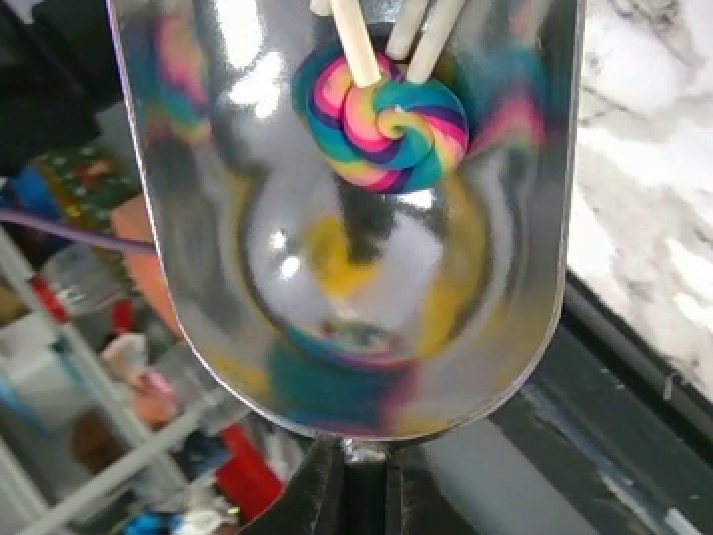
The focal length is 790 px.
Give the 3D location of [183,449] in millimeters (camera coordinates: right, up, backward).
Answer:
(-515, -545, -2340)

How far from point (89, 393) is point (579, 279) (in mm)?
2191

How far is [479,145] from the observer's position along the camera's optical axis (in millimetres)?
125

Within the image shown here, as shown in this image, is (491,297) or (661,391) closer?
(491,297)

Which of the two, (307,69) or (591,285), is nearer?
(307,69)

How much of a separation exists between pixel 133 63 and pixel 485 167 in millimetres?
55

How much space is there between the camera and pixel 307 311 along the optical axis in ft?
0.43

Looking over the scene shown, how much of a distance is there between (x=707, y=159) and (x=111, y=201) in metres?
0.67

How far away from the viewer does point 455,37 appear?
121 millimetres

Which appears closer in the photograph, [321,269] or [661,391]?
[321,269]

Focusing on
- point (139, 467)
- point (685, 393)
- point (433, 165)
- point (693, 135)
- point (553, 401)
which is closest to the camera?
point (433, 165)

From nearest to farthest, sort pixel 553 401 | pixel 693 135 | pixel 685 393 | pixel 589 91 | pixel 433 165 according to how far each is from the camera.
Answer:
pixel 433 165 < pixel 693 135 < pixel 589 91 < pixel 685 393 < pixel 553 401

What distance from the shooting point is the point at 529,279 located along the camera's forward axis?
4.72 inches

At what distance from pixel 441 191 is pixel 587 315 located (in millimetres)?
195

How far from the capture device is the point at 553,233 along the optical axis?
0.12m

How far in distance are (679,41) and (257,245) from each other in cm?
12.8

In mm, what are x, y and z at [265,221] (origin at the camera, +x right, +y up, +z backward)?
(-15, 7, -132)

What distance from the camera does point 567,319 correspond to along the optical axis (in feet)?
1.06

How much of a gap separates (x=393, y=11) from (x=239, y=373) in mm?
61

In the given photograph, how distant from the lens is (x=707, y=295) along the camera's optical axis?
0.24 m

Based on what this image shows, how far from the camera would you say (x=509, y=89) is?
0.386 feet

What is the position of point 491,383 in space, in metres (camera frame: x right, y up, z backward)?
(0.021, -0.018, -0.121)

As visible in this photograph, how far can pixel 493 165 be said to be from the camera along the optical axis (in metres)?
0.12
